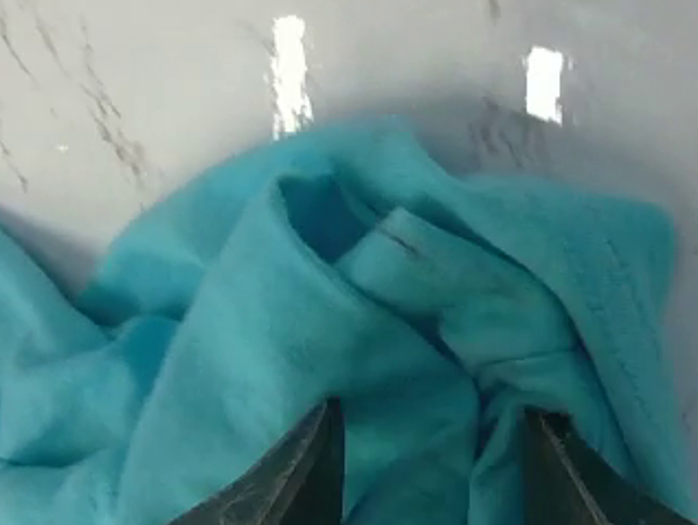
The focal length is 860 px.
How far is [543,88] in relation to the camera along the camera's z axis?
143 millimetres

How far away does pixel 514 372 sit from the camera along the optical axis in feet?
0.46

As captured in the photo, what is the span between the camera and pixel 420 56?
156mm

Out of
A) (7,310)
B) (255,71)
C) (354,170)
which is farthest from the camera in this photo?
(7,310)

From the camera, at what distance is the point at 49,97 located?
0.23 meters

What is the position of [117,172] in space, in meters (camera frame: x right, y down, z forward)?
(-0.056, -0.022, 0.218)

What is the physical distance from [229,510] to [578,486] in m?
0.04

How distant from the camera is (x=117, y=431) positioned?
20.2 cm

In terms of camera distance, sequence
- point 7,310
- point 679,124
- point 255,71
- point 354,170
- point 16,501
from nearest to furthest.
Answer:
point 679,124 → point 354,170 → point 255,71 → point 16,501 → point 7,310

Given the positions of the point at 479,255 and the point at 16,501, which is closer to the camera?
the point at 479,255

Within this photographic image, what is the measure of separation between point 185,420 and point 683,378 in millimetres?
91

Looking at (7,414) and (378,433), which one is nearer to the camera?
(378,433)

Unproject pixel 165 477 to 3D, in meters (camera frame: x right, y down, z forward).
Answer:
(-0.035, 0.041, 0.166)

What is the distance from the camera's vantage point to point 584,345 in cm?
13.4

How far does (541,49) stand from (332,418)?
7.0 centimetres

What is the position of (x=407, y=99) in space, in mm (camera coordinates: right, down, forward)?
(11, -30, 160)

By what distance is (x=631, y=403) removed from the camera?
13.4 cm

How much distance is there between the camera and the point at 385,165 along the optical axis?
0.15 metres

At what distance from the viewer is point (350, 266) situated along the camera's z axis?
0.478 ft

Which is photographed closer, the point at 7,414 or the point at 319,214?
the point at 319,214

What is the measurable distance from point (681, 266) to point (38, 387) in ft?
0.51

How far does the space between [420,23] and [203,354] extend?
7.2 centimetres

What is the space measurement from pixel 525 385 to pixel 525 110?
47mm
